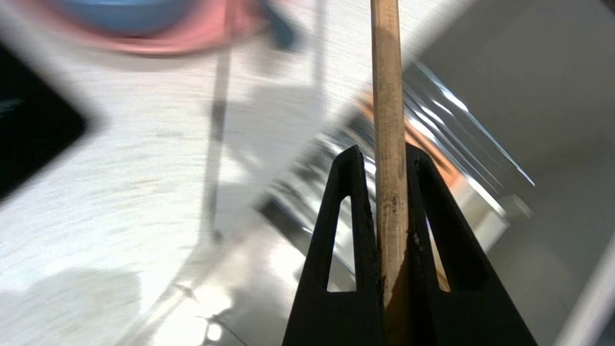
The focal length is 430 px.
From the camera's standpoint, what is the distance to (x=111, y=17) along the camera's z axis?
270 mm

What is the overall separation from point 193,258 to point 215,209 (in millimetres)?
33

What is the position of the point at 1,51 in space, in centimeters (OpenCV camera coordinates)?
(-18.8, -7.5, 27.9)

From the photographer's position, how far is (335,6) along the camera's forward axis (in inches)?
13.06

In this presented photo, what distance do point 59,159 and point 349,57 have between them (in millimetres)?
204

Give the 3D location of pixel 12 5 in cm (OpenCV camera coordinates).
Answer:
(-18.7, -10.6, 28.9)

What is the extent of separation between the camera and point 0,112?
270mm

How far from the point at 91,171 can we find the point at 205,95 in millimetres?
85

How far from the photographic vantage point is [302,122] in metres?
0.30

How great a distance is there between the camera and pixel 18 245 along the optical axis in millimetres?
259

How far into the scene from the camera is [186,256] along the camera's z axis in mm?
273

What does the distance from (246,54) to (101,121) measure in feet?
0.34

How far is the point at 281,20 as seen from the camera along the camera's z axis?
12.67 inches

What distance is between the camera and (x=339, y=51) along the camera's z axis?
0.32m

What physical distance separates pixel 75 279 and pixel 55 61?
13.8 centimetres

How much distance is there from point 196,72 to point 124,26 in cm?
5.0

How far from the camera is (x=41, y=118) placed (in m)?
0.27

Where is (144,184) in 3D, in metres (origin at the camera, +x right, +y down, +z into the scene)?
(-0.103, 0.008, 0.278)
